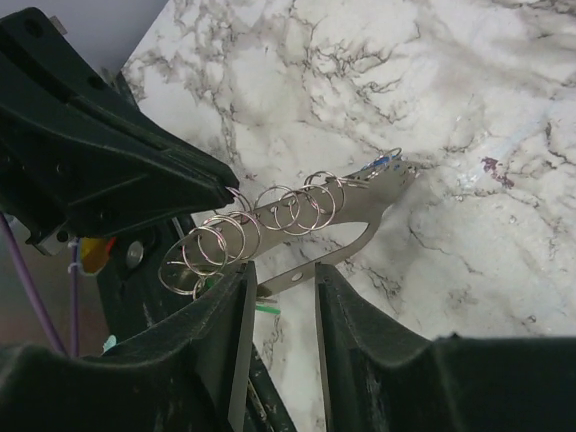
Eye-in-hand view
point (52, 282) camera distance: 21.0 inches
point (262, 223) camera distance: 7.0 inches
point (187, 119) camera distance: 17.6 inches
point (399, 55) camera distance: 11.6 inches
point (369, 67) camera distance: 12.2 inches
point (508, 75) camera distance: 9.5 inches
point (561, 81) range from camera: 8.7 inches
